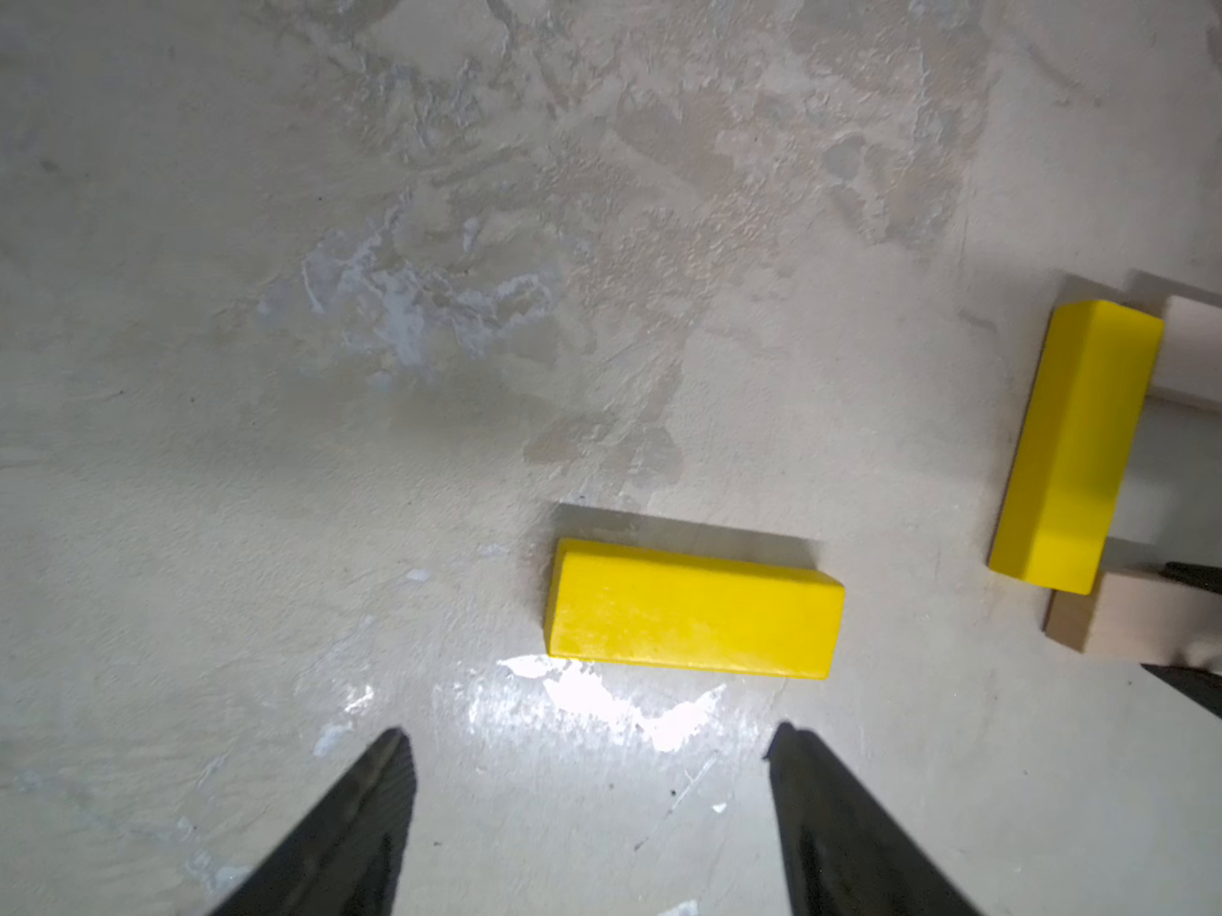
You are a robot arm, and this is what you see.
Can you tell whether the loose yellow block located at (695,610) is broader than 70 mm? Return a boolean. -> false
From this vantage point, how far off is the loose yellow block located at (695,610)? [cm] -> 15.8 cm
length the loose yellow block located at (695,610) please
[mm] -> 92 mm
